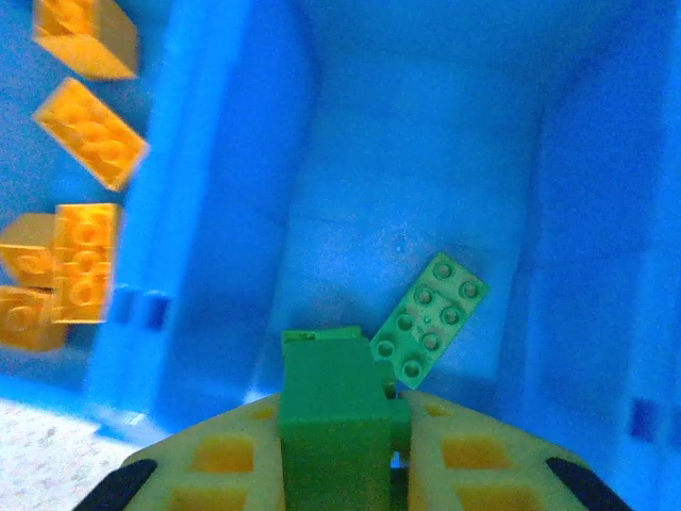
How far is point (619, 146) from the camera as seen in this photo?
145 millimetres

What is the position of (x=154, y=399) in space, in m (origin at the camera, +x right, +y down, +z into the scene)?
(-0.056, 0.042, 0.125)

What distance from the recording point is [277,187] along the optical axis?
20.2 centimetres

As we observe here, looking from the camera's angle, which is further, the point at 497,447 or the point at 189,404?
the point at 189,404

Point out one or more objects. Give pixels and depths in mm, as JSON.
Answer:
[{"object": "green lego", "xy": [332, 405], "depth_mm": 72}]

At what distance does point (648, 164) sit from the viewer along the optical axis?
0.413 ft

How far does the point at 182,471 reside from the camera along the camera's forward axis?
0.060 metres

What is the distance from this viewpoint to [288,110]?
19.6cm

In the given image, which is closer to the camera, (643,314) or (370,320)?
(643,314)

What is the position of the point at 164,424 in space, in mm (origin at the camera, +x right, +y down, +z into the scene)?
(-57, 53, 133)

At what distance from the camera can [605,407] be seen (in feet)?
0.401

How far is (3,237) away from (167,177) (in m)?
0.155

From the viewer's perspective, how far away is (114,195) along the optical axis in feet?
0.802

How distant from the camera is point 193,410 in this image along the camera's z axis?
0.152 meters

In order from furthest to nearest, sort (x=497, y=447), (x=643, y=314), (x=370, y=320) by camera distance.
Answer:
1. (x=370, y=320)
2. (x=643, y=314)
3. (x=497, y=447)

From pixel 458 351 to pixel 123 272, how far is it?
16.4 centimetres

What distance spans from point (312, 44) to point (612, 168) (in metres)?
0.153

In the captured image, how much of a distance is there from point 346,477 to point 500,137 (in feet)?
0.680
